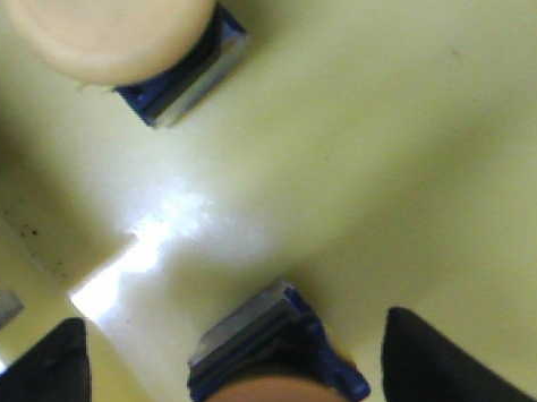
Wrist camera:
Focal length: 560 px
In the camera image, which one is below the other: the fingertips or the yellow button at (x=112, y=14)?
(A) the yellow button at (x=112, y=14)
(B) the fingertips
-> B
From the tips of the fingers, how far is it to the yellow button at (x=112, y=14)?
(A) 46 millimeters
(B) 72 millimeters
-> B
